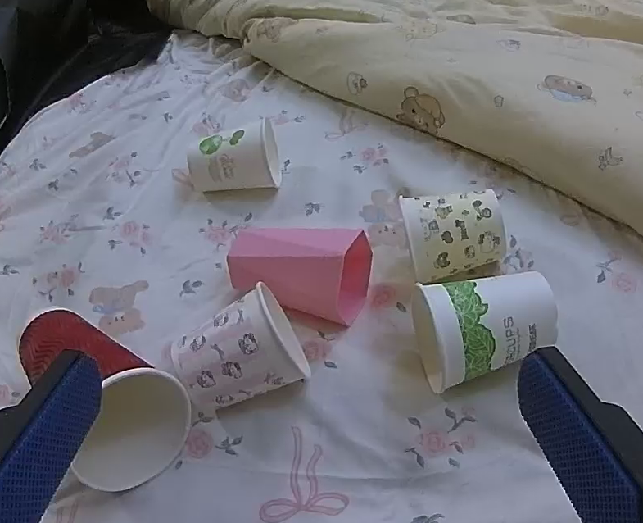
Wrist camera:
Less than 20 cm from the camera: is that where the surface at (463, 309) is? no
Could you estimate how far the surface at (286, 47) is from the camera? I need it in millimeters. It's roughly 620 mm from the lens.
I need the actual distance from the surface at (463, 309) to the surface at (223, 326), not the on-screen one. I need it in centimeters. It comes to 14.0 cm.
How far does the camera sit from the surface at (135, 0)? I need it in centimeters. Its depth is about 96.5 cm.
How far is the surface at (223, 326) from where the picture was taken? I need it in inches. The surface at (223, 326) sits about 11.6 in away.
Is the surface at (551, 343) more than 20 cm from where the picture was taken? yes
